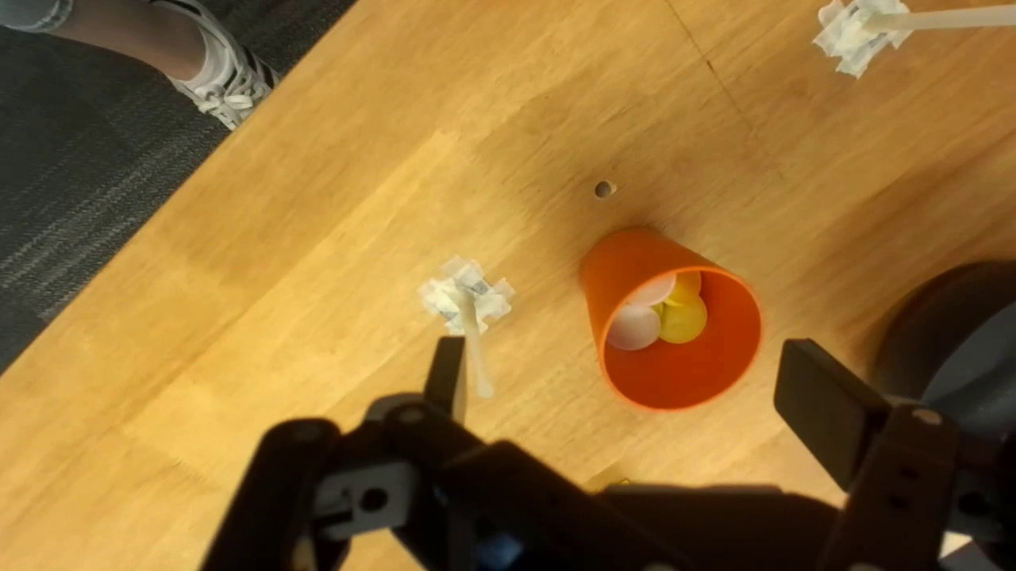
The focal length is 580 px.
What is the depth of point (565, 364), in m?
0.366
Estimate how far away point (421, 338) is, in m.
0.348
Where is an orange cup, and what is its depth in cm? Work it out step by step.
Position in the image: (668, 377)
Opposite edges: (655, 231), (695, 405)
Apparent span = √((695 - 655)² + (405 - 231)²) = 179 px
Physical span ≈ 9.1 cm
Distance = focal length × physical span / apparent span = 580 × 9.1 / 179 = 29.5 cm
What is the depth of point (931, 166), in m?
0.334
